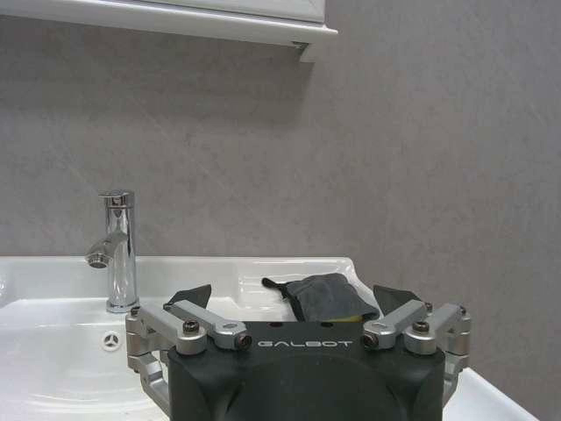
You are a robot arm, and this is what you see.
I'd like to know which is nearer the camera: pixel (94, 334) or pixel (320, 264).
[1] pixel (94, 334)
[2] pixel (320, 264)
[1]
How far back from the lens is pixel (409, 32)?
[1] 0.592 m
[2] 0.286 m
[1]
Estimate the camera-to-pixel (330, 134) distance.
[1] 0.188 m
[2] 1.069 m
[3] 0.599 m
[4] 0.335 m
[3]
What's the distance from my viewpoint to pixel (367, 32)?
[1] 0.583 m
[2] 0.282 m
[1]
